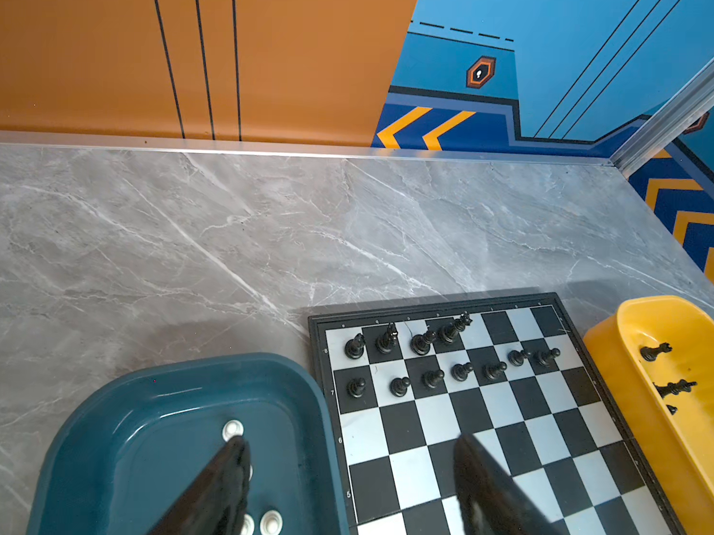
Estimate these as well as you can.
- To put the board near (544, 418) at the image centre by turning the camera, should the camera turn left or right?
[A] right
[B] left
- A
- Sorting detections by x descending, would the board near (544, 418) come before or after an object sitting exactly at the image centre?
[A] after
[B] before
- B
- Would the blue tray near (138, 440) mostly fit inside a crop of the image's right half?
[A] no
[B] yes
- A
- Starting at the middle of the photo, does the path to the blue tray near (138, 440) head towards or away from the left border?
[A] away from
[B] towards
- B
